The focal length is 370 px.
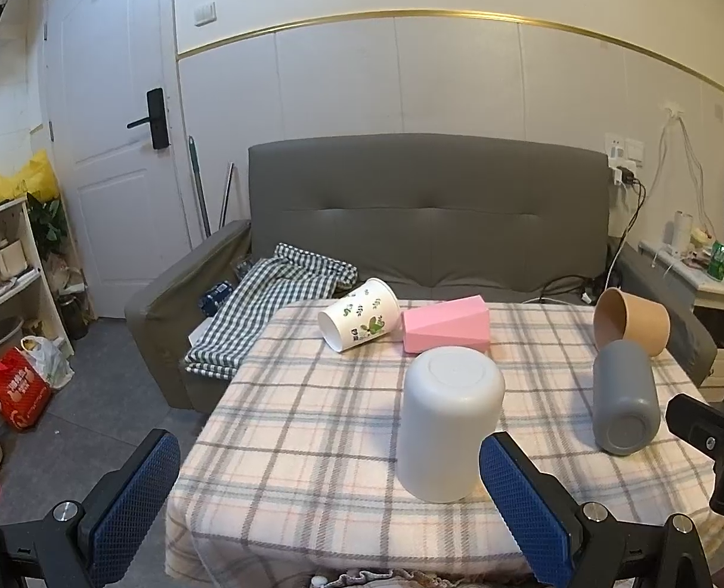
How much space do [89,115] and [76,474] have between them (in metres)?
1.505

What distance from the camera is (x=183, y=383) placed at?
0.792 metres

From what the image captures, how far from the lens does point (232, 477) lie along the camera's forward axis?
0.263 m

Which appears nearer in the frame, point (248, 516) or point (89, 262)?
point (248, 516)

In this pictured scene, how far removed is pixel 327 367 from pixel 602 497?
318 millimetres

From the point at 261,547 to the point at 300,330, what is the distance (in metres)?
0.304

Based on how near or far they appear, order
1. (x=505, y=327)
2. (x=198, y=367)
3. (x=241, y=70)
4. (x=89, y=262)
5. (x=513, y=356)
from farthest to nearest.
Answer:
1. (x=89, y=262)
2. (x=241, y=70)
3. (x=198, y=367)
4. (x=505, y=327)
5. (x=513, y=356)

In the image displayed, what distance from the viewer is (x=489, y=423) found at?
0.218m

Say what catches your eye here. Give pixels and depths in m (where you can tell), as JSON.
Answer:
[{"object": "white cup", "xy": [446, 422], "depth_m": 0.211}, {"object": "checked cloth", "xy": [276, 297]}, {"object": "plaid-covered table", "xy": [318, 434], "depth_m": 0.313}]

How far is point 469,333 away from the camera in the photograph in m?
0.395

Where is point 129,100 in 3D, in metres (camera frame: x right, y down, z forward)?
(-0.937, -0.845, 1.151)

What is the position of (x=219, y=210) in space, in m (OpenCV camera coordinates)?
(-0.534, -0.325, 1.296)

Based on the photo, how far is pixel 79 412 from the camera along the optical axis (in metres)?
1.003

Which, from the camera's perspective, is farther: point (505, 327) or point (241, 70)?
point (241, 70)

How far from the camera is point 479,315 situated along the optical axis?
1.294 ft

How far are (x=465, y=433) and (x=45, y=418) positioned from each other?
150.2 centimetres

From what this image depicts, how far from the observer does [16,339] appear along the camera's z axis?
1011 mm

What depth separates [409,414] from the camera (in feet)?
0.759
